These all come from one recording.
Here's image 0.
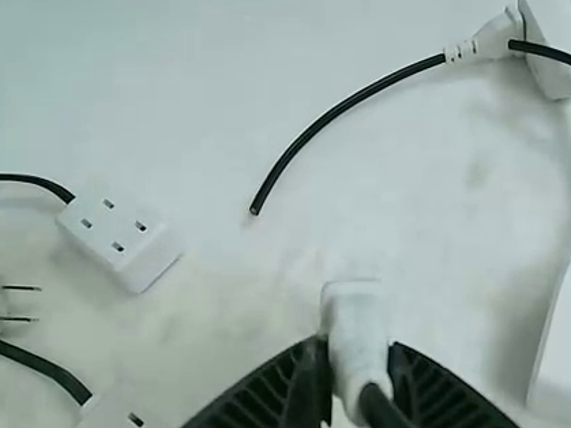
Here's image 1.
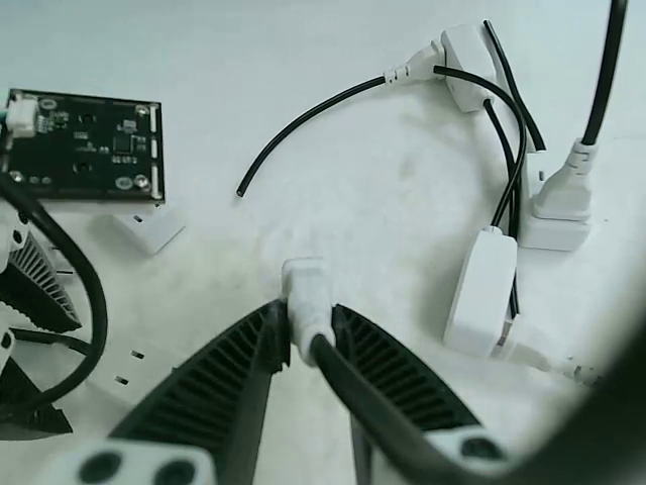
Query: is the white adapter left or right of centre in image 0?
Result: Left.
